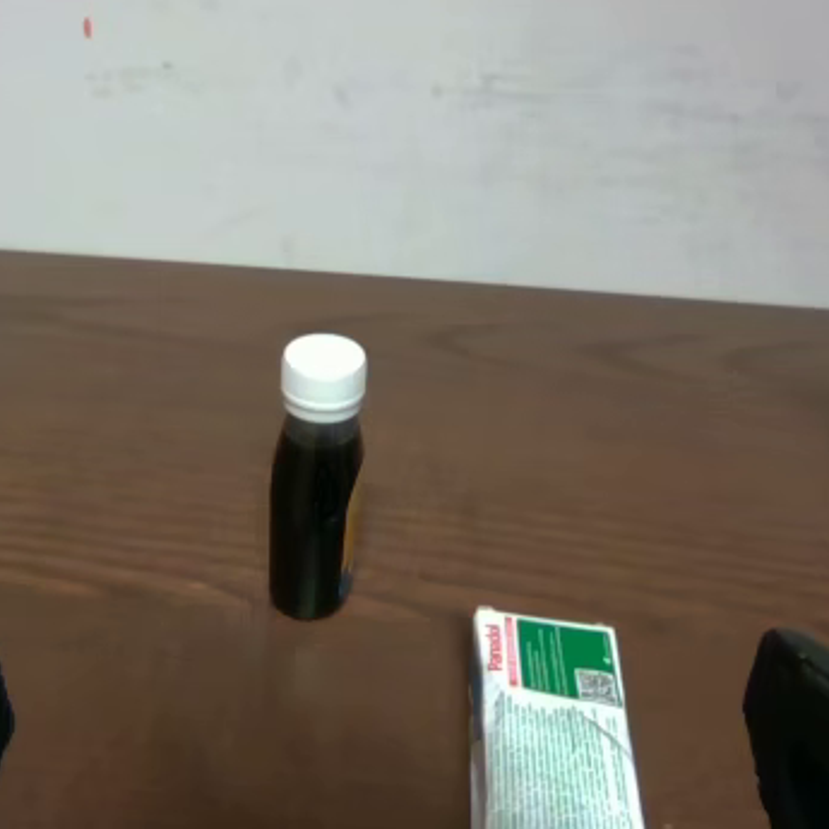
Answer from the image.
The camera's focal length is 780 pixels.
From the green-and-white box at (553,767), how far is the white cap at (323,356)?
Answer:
Best guess: 14.9 centimetres.
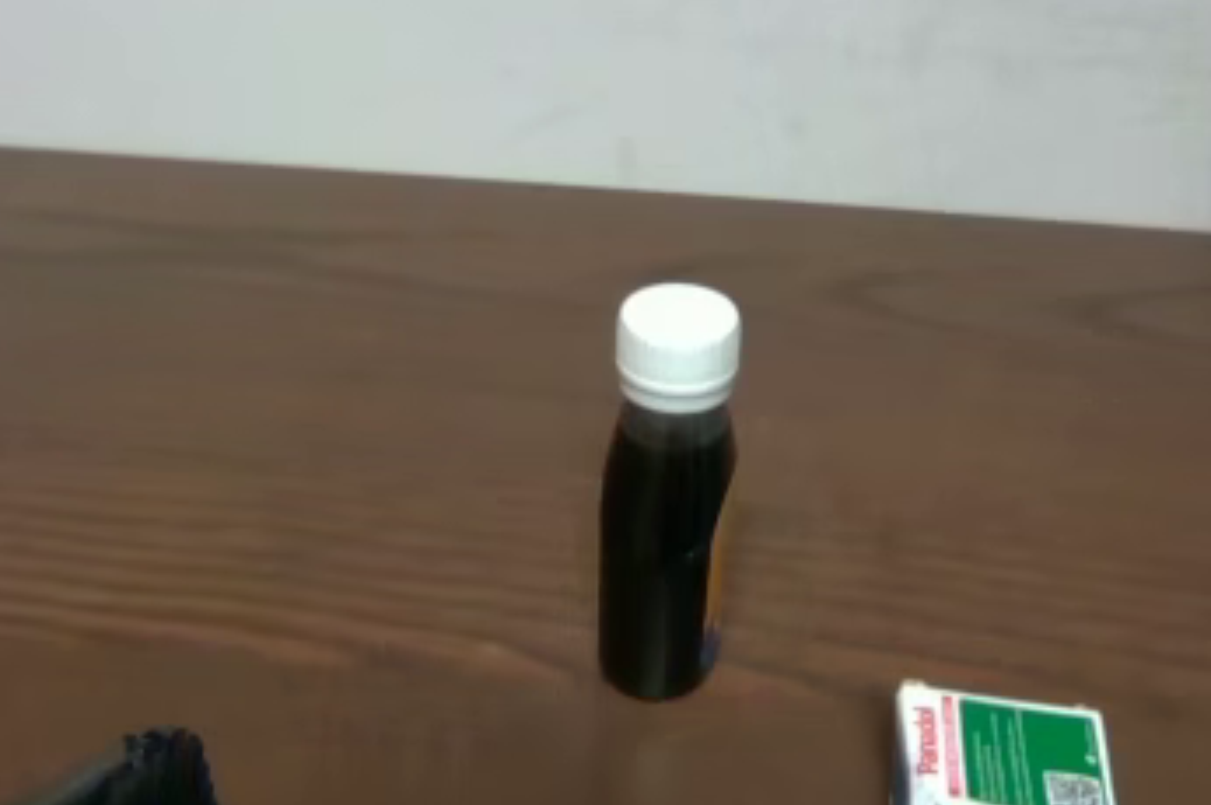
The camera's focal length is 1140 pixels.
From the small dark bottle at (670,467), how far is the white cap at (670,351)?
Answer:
Best guess: 3.1 centimetres.
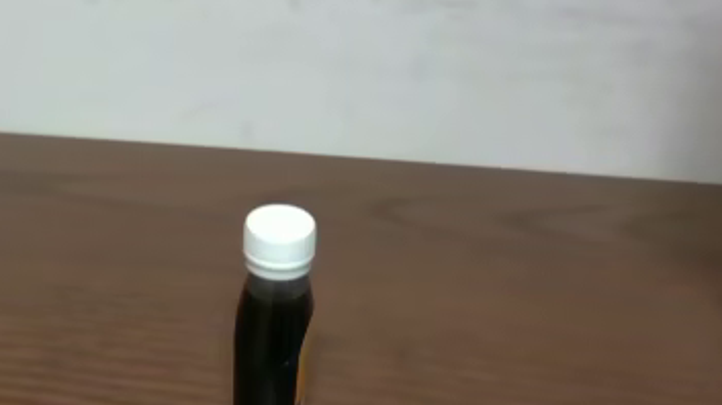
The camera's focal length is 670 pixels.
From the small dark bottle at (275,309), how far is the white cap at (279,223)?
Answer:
Best guess: 3.7 centimetres.
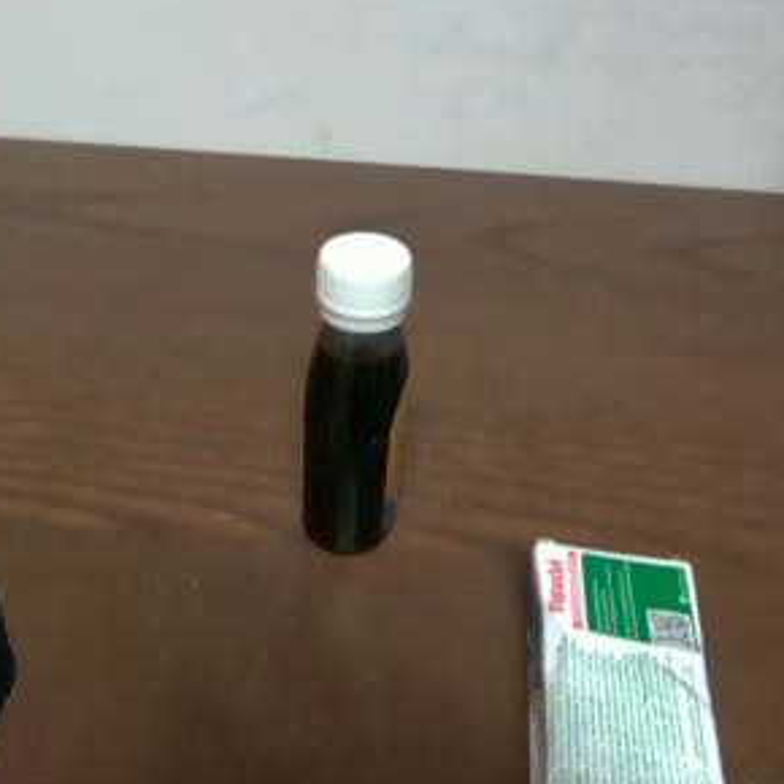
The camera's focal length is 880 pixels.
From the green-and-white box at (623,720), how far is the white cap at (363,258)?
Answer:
Best guess: 14.9 centimetres.
